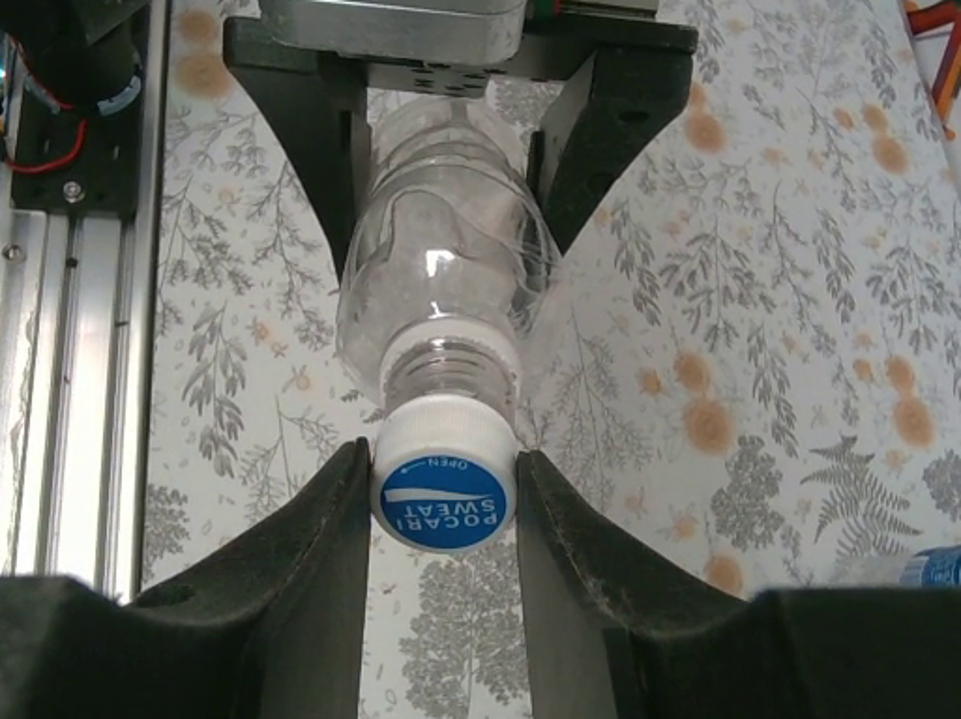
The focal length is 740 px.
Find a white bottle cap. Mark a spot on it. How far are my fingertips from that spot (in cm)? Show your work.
Where the fingertips would meet: pixel (446, 464), depth ≈ 14.9 cm
White bottle cap: pixel (444, 489), depth ≈ 11.7 cm
Ahead = object depth − fingertip depth = 11.7 − 14.9 = -3.2 cm
Right of the fingertips ≈ 0.0 cm
Down from the fingertips ≈ 0.0 cm
Straight-line distance = √(ahead² + right² + down²) = √((-3.2)² + 0.0² + 0.0²) = 3.2 cm
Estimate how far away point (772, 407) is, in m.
0.558
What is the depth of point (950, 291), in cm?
65.3
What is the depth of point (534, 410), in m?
0.502
